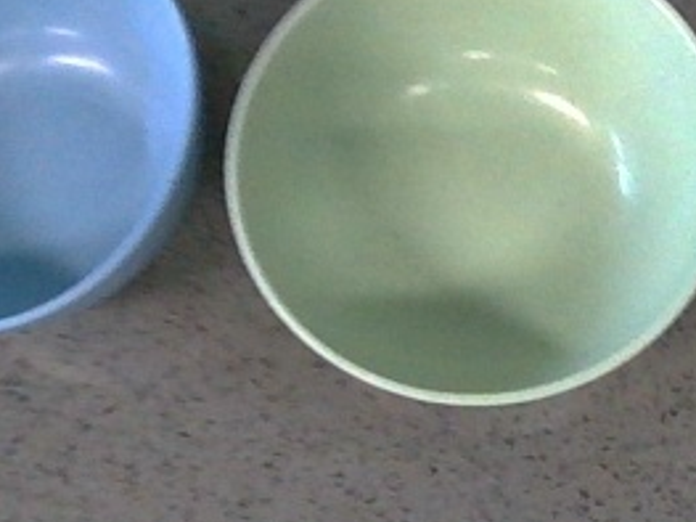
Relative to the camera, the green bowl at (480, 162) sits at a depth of 0.330 metres.
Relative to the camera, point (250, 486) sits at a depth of 0.326 metres.
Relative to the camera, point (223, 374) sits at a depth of 0.335 metres.
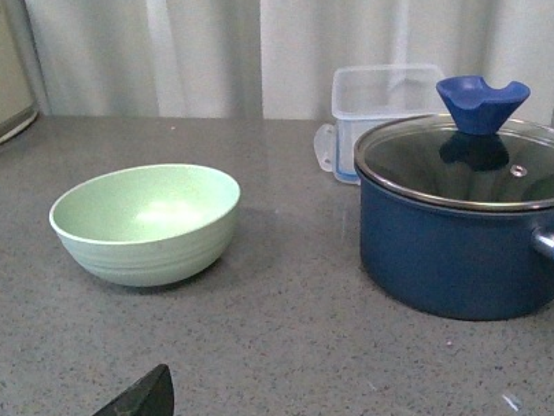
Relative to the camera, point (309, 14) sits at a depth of 0.710 metres.
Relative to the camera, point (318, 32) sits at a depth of 0.723 metres.
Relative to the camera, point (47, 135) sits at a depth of 0.752 metres.
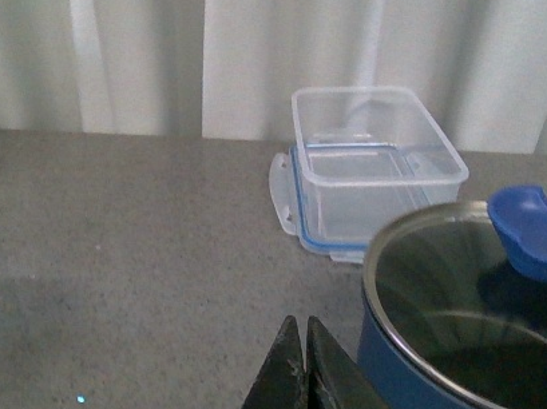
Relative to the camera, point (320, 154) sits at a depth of 0.604 metres.
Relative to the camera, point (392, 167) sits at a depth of 0.585 metres.
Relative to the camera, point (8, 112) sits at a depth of 0.640 metres.
